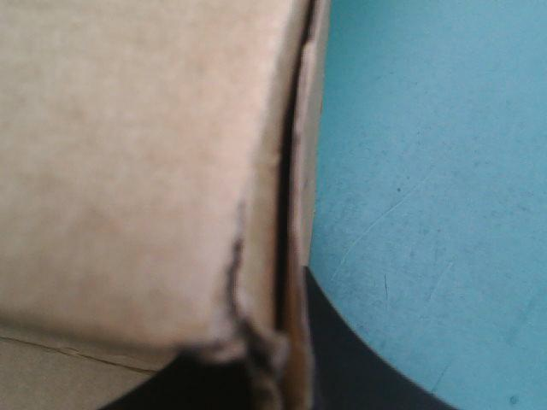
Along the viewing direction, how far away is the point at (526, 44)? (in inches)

10.7

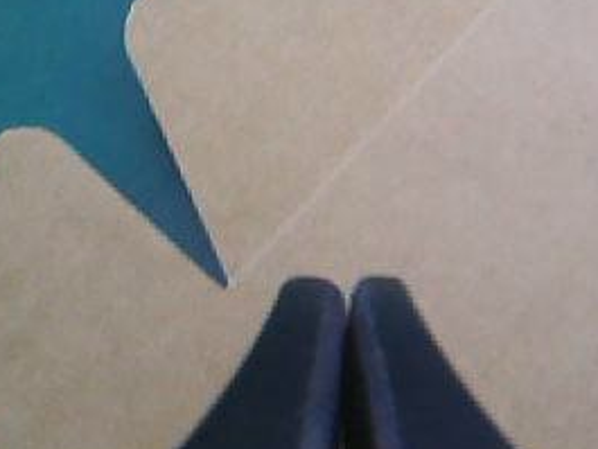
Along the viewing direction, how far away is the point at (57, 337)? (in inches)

15.5

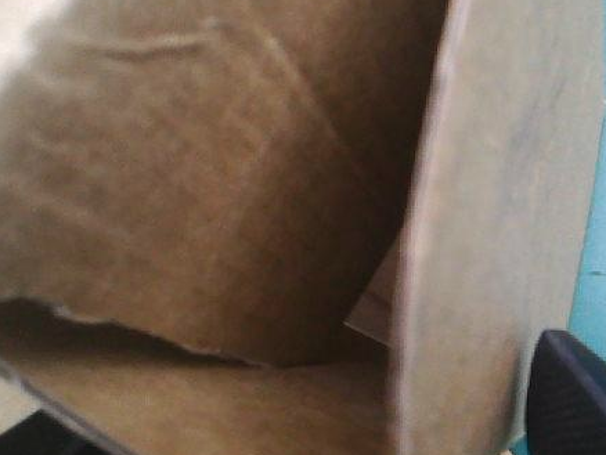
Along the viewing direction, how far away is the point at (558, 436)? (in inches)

4.1

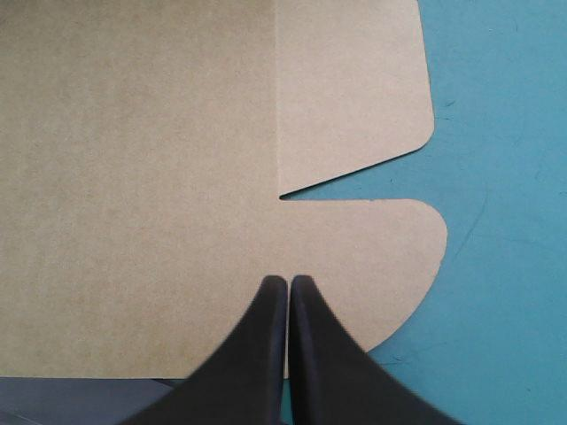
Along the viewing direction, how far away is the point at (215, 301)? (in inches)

9.9

